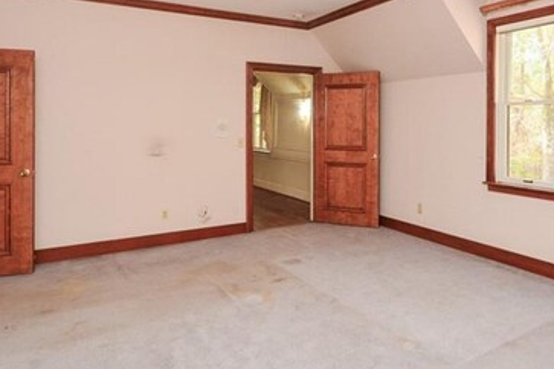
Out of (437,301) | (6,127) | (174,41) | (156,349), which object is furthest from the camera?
(174,41)

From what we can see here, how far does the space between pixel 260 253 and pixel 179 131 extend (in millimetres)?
1598

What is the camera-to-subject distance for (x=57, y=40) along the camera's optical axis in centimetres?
455

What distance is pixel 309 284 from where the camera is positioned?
385 centimetres

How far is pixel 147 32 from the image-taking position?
4.87m

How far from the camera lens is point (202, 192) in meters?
5.34

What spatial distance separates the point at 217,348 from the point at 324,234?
110 inches

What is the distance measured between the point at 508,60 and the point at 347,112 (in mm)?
2101

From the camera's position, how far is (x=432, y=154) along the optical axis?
4962 mm

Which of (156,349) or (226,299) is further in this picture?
(226,299)

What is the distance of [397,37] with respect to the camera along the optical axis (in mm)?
4670

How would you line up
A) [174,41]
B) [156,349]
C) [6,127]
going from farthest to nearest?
1. [174,41]
2. [6,127]
3. [156,349]

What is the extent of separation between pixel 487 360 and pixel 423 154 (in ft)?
9.48

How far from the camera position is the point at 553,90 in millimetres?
3729

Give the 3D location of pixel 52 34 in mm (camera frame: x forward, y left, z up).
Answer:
(4526, 2098, 1439)

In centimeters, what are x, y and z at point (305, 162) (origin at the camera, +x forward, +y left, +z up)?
(760, -50, 38)

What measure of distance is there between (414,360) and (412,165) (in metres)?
3.02

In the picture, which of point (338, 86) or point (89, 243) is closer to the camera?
point (89, 243)

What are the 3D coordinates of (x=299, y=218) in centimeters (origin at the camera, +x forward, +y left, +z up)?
(632, -33, -44)

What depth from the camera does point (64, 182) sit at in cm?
472

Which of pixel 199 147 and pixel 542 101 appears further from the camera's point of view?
pixel 199 147

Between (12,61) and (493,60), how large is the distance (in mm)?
4280

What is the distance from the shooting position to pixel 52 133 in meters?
4.63
